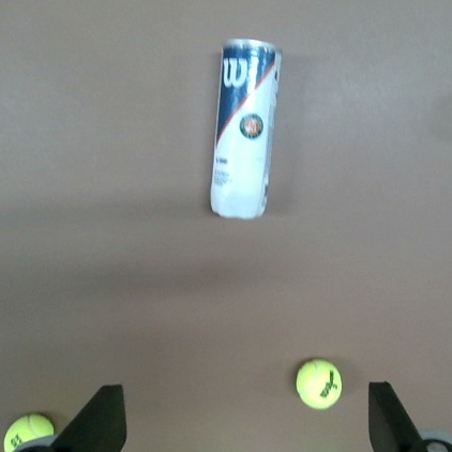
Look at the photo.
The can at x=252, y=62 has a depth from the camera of 48.3 cm.
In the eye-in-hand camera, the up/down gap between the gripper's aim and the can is 22.7 cm up.
